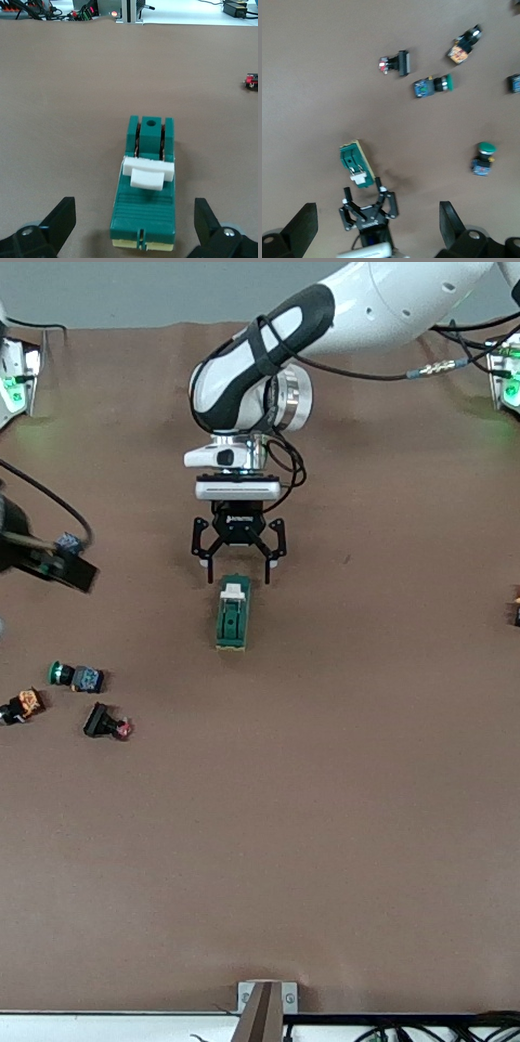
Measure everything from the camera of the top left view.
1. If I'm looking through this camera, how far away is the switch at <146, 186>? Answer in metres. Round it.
0.14 m
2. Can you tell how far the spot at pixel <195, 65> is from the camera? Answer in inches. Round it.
16 in
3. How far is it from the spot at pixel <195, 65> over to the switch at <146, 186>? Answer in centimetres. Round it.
32 cm
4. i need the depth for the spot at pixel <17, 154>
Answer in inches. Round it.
9 in
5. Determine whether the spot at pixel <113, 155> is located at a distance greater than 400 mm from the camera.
nope
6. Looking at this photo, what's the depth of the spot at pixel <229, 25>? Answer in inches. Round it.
24 in
